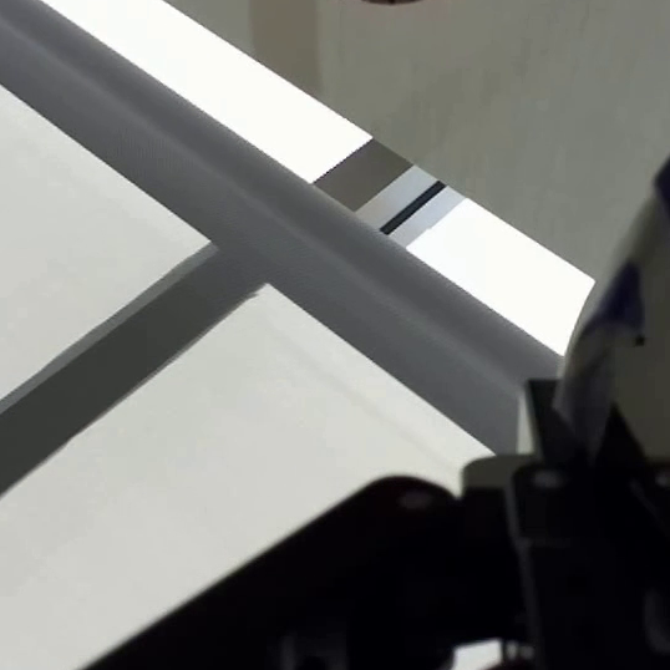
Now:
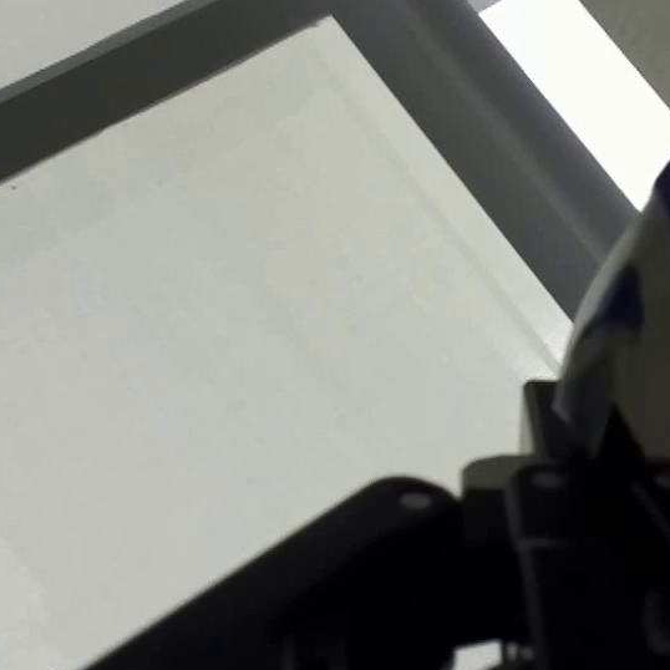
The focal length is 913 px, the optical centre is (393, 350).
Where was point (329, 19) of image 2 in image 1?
[266, 286]
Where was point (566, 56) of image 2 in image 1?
[496, 264]
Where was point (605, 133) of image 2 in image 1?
[553, 323]
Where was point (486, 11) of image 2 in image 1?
[411, 244]
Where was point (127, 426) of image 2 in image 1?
out of view
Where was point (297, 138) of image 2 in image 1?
[259, 401]
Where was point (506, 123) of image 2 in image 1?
[456, 337]
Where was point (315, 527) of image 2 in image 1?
on the gripper
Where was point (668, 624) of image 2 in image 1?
on the gripper
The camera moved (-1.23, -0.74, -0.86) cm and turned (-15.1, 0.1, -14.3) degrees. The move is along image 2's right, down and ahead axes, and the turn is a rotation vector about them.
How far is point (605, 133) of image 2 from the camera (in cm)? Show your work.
Same point in image 1: (553, 323)
Lens distortion: small
With the camera's turn undone = (553, 323) rotated by (15.1, -0.1, 14.3) degrees = (590, 120)
Parallax in x = 590 - 605 = -15 px
Pixels from centre = 590 - 393 = 197 px
Depth = (focal length * move right - pixels from centre * move ahead) / parallax = (913 * (-1.23) - 197 * (-0.86)) / (-15) = (-1122.99 - (-169.42)) / (-15) = -953.57 / (-15) = 63.6 cm
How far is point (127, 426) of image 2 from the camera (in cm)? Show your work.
Same point in image 1: out of view, so can't triangulate
Estimated depth: about 51.0 cm
